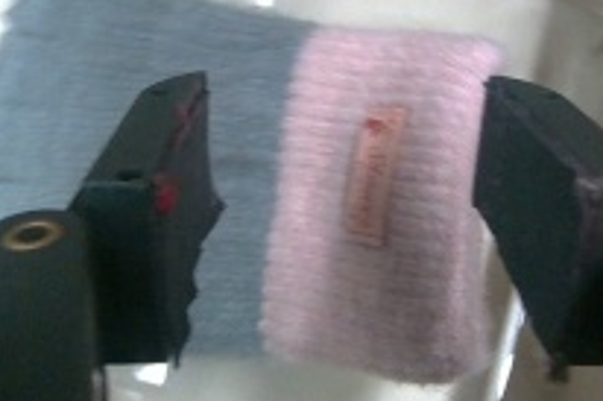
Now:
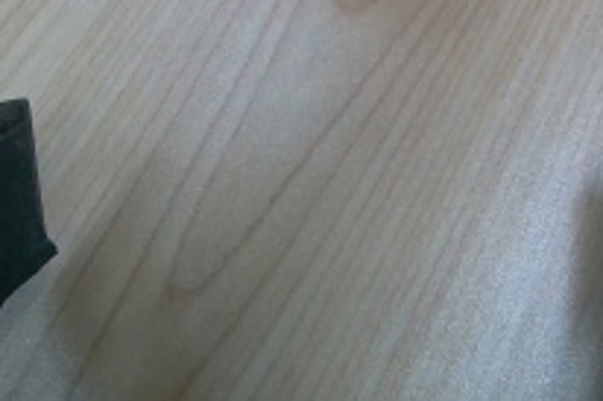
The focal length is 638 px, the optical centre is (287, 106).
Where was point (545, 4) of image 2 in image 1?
out of view
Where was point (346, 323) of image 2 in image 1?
out of view
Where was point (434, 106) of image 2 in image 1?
out of view
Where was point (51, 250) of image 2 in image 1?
on the gripper
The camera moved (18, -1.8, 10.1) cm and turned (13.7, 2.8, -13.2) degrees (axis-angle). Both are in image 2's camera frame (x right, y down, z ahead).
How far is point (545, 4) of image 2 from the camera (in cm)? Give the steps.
Same point in image 1: out of view, so can't triangulate
Depth ≈ 11.7 cm
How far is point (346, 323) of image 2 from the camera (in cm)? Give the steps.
Same point in image 1: out of view, so can't triangulate
Depth ≈ 9.4 cm
